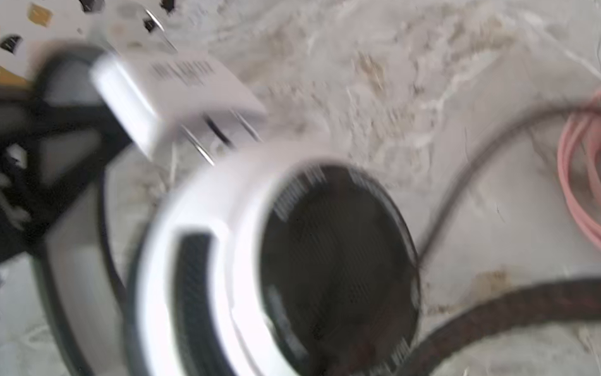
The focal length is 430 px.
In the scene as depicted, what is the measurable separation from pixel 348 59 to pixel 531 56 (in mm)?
215

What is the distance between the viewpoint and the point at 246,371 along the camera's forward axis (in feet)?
0.380

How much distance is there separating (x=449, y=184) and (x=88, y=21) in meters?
0.602

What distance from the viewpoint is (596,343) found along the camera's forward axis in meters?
0.289

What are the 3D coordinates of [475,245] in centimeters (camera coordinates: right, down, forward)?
(15.7, 4.9, 35.9)

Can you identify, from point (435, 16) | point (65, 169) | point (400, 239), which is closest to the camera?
point (400, 239)

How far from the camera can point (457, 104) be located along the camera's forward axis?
1.392 feet

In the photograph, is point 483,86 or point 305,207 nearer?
point 305,207

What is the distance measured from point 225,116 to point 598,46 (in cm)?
41.7

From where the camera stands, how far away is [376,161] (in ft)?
1.436

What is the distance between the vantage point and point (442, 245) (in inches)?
14.68

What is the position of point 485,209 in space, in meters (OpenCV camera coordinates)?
(0.171, 0.019, 0.368)

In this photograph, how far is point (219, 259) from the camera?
0.395ft

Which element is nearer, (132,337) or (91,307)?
(132,337)

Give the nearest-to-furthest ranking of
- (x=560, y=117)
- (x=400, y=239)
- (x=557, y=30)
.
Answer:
(x=400, y=239), (x=560, y=117), (x=557, y=30)

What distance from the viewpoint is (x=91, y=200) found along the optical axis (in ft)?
0.841

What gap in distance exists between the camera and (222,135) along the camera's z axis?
6.10 inches

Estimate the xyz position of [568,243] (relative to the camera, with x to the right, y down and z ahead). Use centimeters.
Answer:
(22.7, 4.5, 32.4)

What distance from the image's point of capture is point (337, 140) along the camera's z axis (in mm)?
471

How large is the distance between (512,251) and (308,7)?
413 mm

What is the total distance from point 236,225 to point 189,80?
0.064 m

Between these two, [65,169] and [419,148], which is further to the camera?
[419,148]

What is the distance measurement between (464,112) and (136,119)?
352 millimetres
